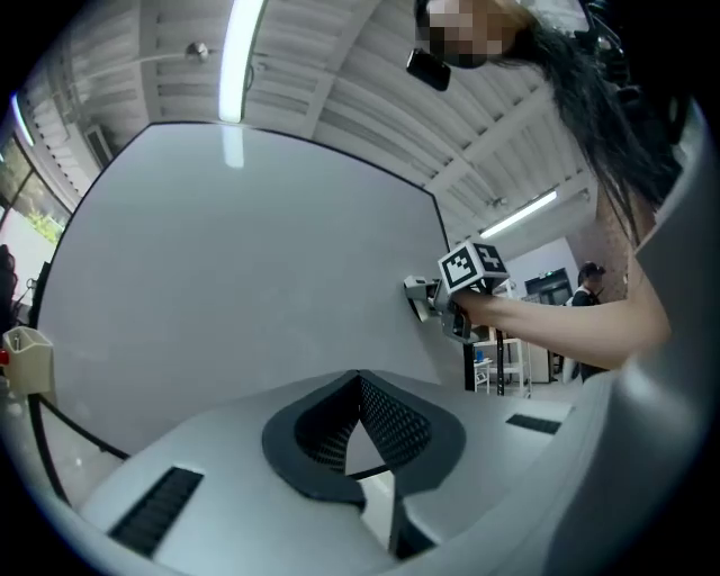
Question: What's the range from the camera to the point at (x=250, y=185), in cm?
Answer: 31.2 centimeters.

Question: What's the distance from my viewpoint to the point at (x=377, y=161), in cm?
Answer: 156.2 centimeters.

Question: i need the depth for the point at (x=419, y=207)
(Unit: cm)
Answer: 58.1 centimeters.

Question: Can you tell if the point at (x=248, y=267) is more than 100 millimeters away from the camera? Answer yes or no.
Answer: Yes.

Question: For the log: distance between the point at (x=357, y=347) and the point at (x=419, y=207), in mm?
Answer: 540 millimeters.

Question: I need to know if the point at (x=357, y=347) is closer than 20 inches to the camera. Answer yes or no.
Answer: Yes.

